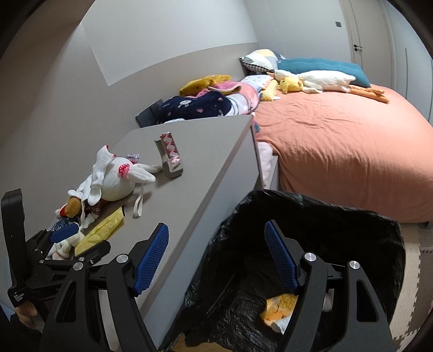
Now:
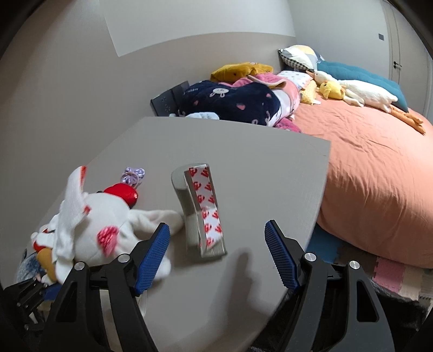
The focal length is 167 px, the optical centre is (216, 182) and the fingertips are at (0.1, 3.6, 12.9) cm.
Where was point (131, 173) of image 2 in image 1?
[130, 156]
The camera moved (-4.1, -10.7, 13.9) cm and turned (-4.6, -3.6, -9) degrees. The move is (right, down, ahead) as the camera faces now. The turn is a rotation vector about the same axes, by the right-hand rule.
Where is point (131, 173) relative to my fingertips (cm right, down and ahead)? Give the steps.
In image 1: (130, 156)
Lens distortion: too large to triangulate
Depth by eye ≈ 22.9 cm
Right of the camera ≈ -13.0 cm
Down from the camera ≈ -1.4 cm
Offset = (right, down, depth) − fingertips = (-13.0, -1.4, 22.9) − (0.1, 3.6, 12.9) = (-13.1, -5.0, 10.0) cm
Between the fingers? no
